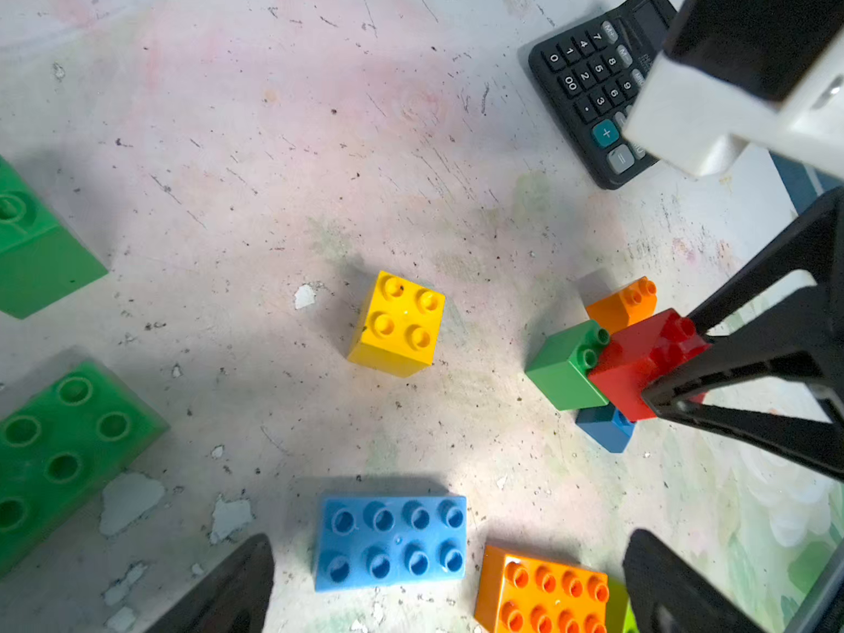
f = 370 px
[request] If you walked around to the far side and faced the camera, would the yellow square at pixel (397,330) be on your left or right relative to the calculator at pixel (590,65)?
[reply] Right
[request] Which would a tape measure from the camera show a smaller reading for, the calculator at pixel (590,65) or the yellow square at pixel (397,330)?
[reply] The yellow square
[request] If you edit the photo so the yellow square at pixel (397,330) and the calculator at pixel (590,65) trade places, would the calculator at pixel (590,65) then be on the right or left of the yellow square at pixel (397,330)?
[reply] Left
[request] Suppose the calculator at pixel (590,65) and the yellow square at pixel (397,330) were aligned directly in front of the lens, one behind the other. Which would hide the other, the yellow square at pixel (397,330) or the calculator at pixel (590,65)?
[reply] The yellow square
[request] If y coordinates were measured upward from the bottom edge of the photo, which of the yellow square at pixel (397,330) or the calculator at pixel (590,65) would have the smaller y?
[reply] The yellow square
